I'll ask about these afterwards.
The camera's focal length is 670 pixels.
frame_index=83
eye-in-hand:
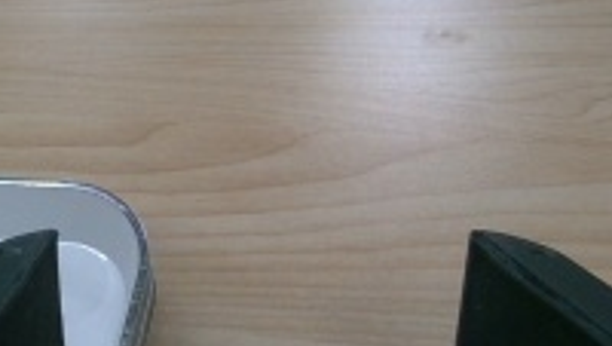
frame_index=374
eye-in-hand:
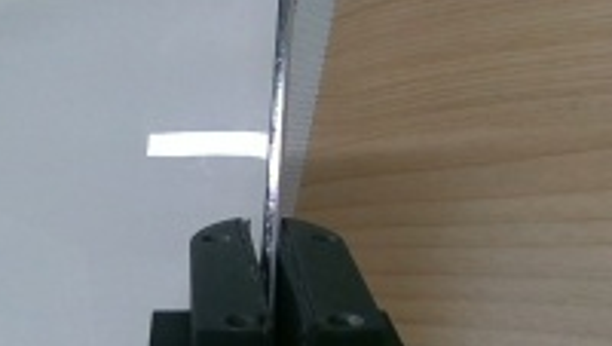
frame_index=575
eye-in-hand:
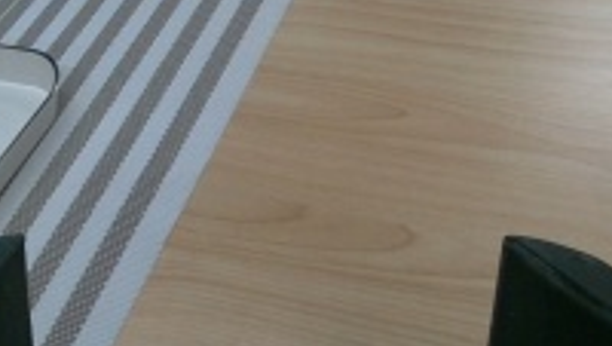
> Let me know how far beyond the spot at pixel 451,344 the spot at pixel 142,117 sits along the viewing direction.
about 8.5 centimeters
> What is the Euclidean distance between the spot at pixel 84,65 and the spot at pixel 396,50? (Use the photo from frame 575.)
about 15.4 centimeters
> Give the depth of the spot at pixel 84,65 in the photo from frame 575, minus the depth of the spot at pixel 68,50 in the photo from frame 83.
5.6 centimeters
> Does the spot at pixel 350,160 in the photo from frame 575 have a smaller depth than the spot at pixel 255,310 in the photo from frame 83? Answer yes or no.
no
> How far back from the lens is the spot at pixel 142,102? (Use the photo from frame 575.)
about 31.2 centimeters
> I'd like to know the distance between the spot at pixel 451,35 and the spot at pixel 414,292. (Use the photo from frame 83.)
about 13.0 centimeters
